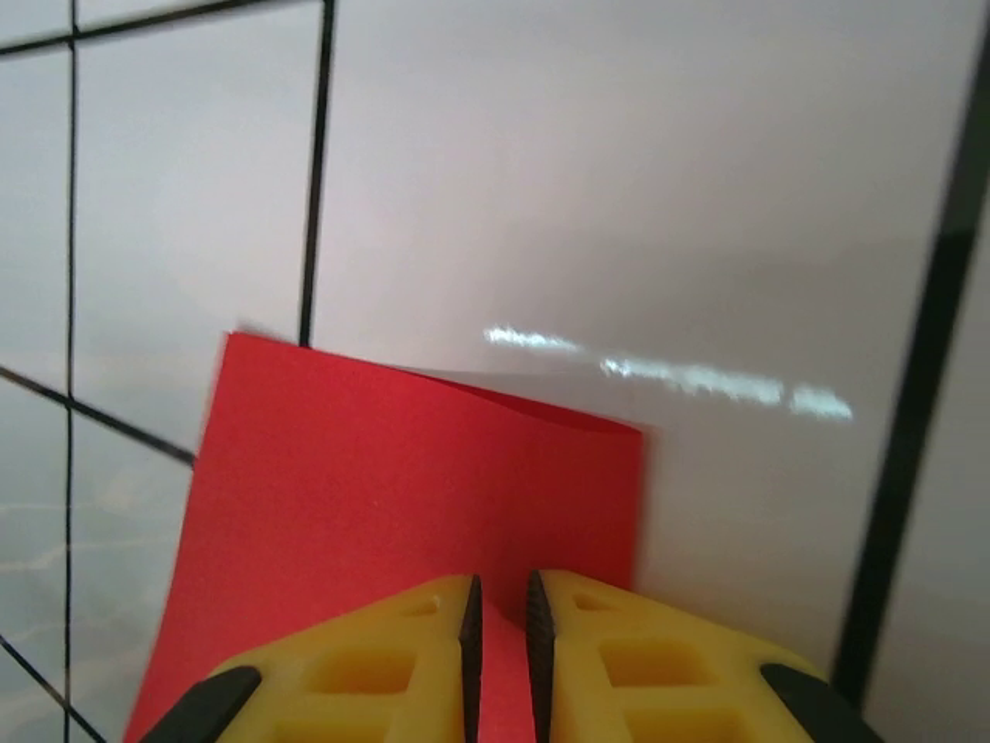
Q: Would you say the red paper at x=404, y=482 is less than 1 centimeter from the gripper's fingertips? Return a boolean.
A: false
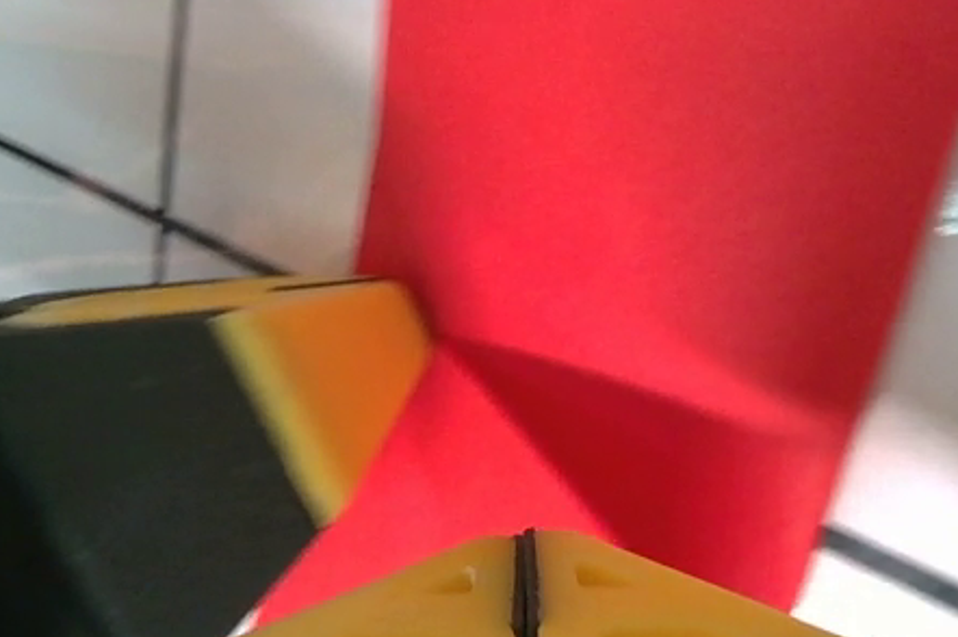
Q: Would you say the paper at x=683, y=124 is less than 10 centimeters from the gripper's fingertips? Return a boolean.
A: true
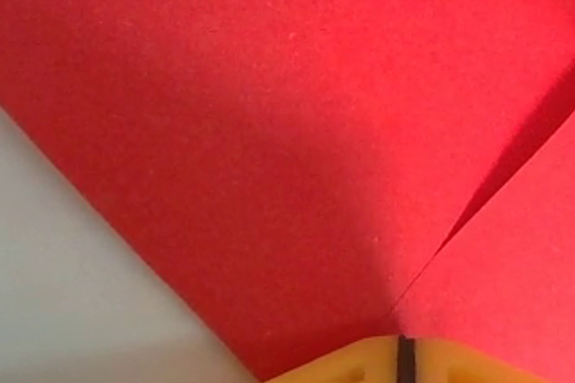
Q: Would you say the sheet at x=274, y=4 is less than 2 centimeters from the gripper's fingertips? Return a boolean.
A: false
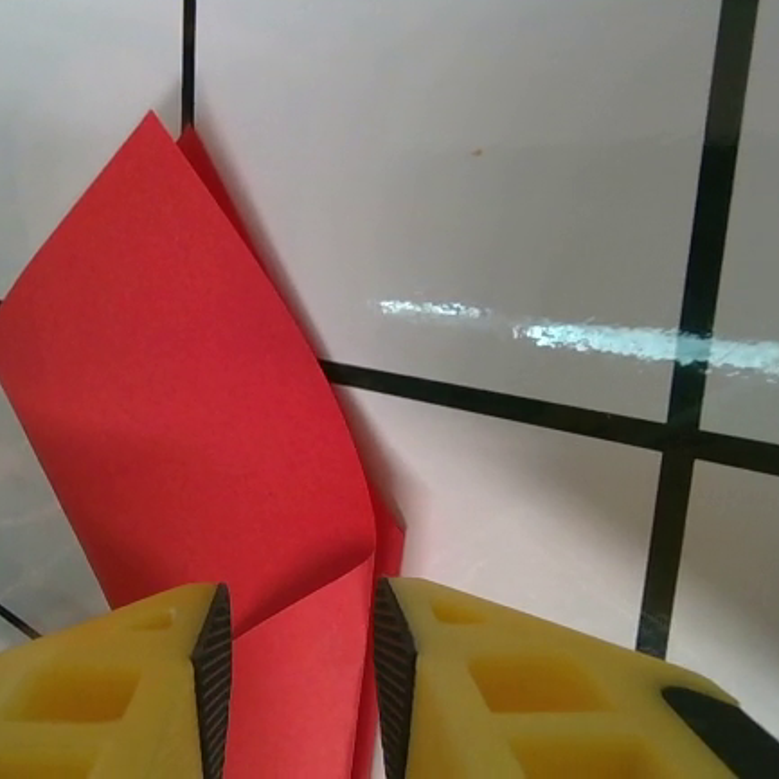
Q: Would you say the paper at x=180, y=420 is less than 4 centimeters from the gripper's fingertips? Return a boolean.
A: false
